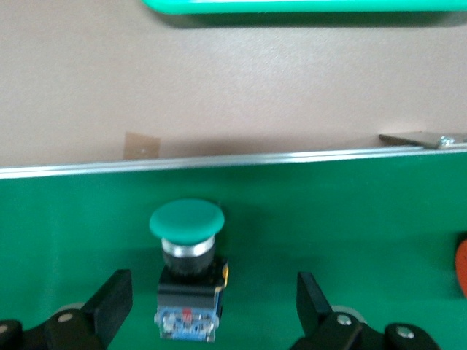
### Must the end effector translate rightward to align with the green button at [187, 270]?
No.

